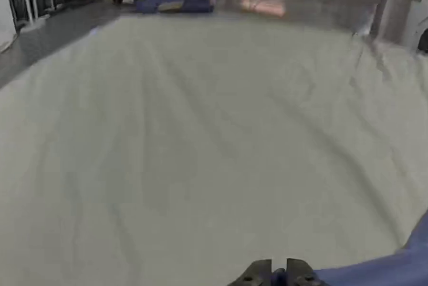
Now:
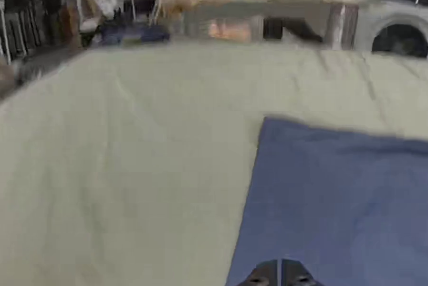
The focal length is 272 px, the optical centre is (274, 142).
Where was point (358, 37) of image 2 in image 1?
[407, 30]
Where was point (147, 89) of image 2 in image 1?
[187, 72]
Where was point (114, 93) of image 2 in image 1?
[149, 73]
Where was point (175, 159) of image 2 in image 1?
[223, 173]
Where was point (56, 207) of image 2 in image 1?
[81, 220]
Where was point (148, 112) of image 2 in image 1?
[189, 103]
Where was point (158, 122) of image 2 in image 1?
[201, 118]
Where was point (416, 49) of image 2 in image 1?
out of view
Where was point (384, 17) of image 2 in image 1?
out of view
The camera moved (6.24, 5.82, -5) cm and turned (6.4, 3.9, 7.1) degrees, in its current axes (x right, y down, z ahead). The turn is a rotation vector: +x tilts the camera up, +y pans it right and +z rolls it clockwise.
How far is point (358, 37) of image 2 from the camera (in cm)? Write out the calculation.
Match in image 1: (407, 30)
Lens distortion: too large to triangulate
Depth by eye ~ 140.7 cm
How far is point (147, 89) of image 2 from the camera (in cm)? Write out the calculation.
Match in image 1: (187, 72)
Lens distortion: too large to triangulate
Depth by eye ~ 54.5 cm
